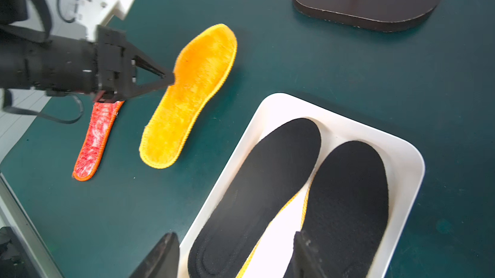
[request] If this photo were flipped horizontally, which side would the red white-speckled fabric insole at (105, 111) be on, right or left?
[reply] right
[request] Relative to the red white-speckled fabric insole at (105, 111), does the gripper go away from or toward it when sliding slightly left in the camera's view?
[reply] toward
